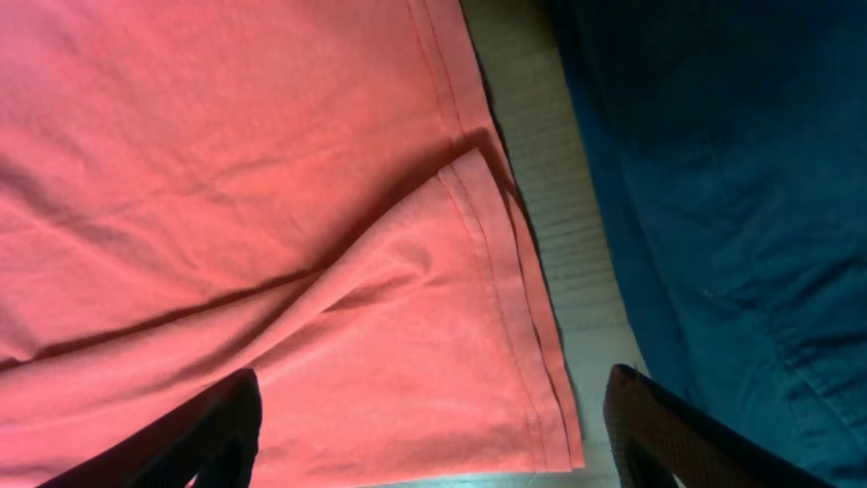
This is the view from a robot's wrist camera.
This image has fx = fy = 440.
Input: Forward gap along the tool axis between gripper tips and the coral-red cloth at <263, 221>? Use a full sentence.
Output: To be level with the coral-red cloth at <263, 221>, the gripper must still advance 0.120m.
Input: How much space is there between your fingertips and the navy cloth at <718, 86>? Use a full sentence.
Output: The navy cloth at <718, 86> is located 0.135m from the end effector's fingertips.
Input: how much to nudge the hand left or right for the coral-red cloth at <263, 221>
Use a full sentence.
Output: The lateral move that lines the hand up with the coral-red cloth at <263, 221> is 0.079m to the left.
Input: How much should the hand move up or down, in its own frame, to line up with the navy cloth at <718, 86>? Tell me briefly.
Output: It's 0.059m up.
